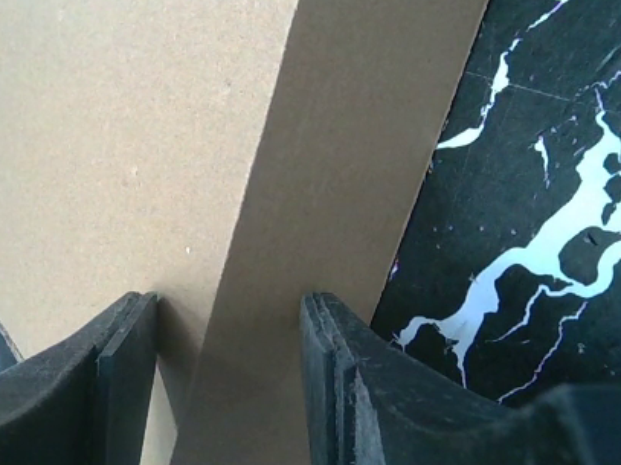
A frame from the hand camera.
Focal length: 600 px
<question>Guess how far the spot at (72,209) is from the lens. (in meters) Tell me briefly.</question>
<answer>Looking through the camera, the spot at (72,209) is about 0.174 m away.</answer>
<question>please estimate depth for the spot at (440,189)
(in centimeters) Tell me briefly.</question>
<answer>The spot at (440,189) is at a depth of 16.1 cm.</answer>
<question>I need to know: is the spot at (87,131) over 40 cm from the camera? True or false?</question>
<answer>False.</answer>
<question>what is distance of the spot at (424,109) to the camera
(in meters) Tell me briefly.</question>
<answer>The z-distance from the camera to the spot at (424,109) is 0.151 m.</answer>
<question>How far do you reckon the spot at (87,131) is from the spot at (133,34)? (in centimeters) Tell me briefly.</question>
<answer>From the spot at (87,131) to the spot at (133,34) it is 3.3 cm.</answer>
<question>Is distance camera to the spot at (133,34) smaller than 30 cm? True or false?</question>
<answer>True.</answer>
